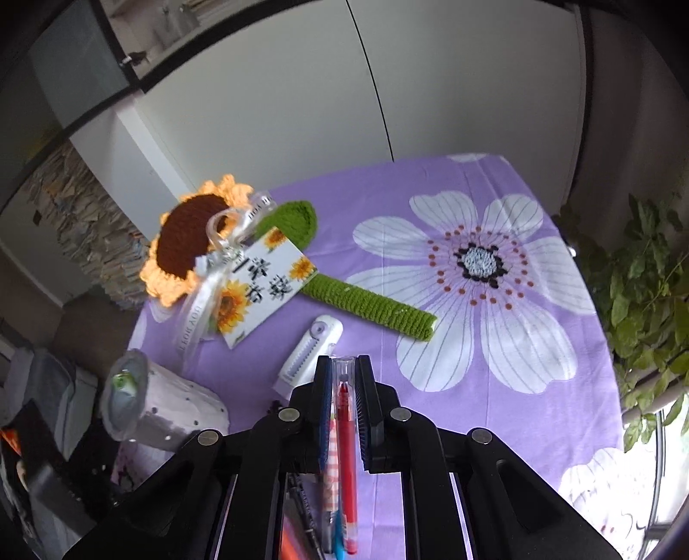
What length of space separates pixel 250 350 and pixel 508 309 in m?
0.238

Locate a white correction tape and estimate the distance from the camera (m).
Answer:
(310, 349), 0.212 m

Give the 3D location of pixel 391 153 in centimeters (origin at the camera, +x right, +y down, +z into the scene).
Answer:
(11.2, -32.4, 54.1)

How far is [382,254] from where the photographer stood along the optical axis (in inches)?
10.34

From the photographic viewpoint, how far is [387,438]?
0.072 m

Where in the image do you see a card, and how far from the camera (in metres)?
(263, 289), 0.243 metres

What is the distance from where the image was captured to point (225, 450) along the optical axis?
0.063m

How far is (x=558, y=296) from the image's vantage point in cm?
18.0

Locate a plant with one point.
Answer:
[646, 280]

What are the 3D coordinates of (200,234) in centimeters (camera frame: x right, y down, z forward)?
(-17.4, -7.3, 28.8)

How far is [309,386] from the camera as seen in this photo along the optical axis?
3.86 inches

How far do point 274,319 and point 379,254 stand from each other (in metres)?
0.123

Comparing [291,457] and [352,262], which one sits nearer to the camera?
[291,457]

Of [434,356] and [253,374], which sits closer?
[434,356]

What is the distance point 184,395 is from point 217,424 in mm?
42

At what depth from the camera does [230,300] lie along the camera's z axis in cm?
24.7

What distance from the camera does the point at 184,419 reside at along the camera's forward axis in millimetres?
157

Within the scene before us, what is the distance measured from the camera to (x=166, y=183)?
1.730ft

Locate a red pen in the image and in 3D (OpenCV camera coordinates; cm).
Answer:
[347, 452], at (0.3, 10.2, 15.0)

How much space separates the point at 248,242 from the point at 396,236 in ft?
0.534
